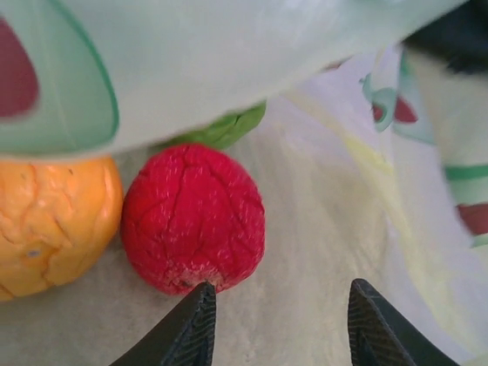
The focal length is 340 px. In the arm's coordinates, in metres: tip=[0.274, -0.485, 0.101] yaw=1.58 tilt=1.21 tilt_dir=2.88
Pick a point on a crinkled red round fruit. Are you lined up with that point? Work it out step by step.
Crinkled red round fruit: at (193, 219)
Where the gripper would land if lowered vertically: (169, 350)
Offset right in the image ≈ -0.018 m, ignoring height (the point only appears right of the landing spot because of the viewpoint)
Offset up in the image ≈ 0.036 m
Image right, in the arm's axes = (cos(yaw), sin(yaw)) = (cos(1.58), sin(1.58)) = (-0.009, 1.000)
Image up, in the arm's axes = (-sin(yaw), cos(yaw)) = (-1.000, -0.009)
Move = offset right × image right + offset up × image up = -0.018 × (-0.009, 1.000) + 0.036 × (-1.000, -0.009) = (-0.036, -0.018) m
New position = tip + move = (0.274, -0.485) + (-0.036, -0.018) = (0.238, -0.503) m
Distance to move = √((-0.036)² + (-0.018)²) = 0.040 m
Lined up (within 0.02 m)? 0.040 ≥ 0.02, so no
